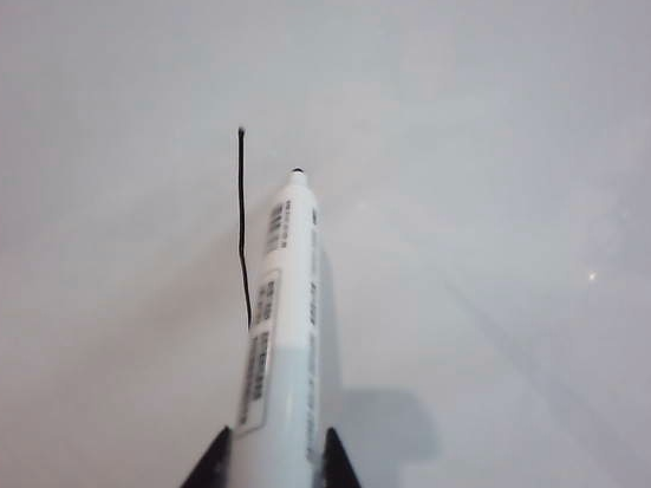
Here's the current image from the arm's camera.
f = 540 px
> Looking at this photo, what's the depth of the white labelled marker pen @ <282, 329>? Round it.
12 cm
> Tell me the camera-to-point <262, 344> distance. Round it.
11 cm
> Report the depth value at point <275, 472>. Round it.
8 cm
